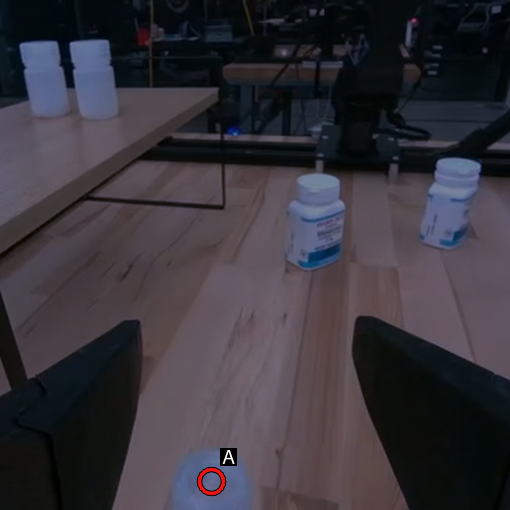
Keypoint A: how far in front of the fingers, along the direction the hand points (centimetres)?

4.8 cm

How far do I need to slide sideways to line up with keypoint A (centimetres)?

0.7 cm to the left

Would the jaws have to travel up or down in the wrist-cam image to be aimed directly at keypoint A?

Down

